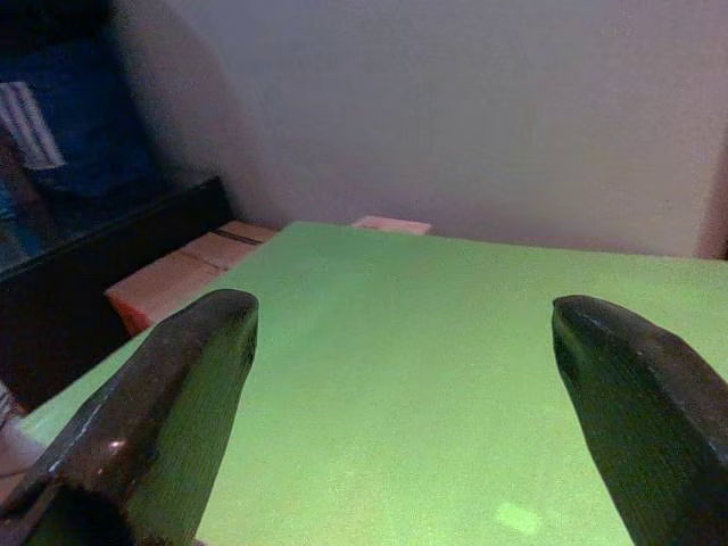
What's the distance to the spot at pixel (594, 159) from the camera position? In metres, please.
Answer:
0.513 m
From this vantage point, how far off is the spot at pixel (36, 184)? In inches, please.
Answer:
37.9 in
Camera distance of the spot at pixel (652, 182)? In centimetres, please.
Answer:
48.8 cm
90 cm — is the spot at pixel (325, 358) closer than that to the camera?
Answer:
yes
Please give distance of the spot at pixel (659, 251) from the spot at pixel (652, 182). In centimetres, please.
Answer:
8.3 cm
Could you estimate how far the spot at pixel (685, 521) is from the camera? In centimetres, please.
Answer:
6.3 cm
